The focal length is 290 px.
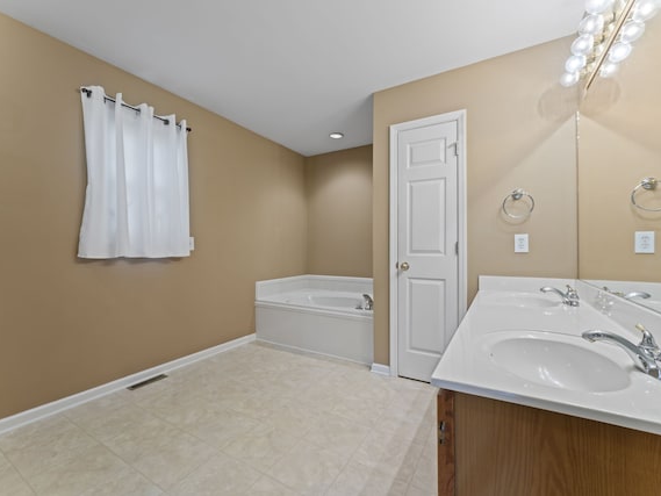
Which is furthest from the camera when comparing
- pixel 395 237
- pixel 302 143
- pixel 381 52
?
pixel 302 143

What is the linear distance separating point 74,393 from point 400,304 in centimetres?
246

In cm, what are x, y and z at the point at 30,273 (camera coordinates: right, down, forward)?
(-191, 16, 184)

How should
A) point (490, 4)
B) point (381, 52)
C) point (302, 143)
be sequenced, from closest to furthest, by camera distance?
point (490, 4) < point (381, 52) < point (302, 143)

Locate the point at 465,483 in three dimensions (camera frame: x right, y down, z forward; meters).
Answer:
(0.32, 0.56, 0.70)

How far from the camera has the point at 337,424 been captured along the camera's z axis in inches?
71.3

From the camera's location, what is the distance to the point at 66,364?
6.49 feet

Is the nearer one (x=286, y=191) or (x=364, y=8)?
(x=364, y=8)

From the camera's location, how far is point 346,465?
148 cm

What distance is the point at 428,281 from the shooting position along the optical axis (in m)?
2.36

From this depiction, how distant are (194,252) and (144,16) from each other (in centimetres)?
181

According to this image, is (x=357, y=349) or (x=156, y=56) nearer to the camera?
(x=156, y=56)

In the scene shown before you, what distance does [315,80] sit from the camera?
243cm

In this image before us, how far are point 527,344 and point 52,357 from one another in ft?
8.91

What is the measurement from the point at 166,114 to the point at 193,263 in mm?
1363

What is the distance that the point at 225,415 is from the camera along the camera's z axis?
6.26 ft

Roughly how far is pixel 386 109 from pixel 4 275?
2.93 metres

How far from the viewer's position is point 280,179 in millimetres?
3933

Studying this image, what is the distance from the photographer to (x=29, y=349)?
1.83 metres

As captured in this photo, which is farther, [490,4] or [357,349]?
[357,349]

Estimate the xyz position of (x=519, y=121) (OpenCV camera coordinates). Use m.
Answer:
(1.33, -0.89, 2.05)

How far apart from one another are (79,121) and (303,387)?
254 cm

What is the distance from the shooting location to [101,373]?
2149mm
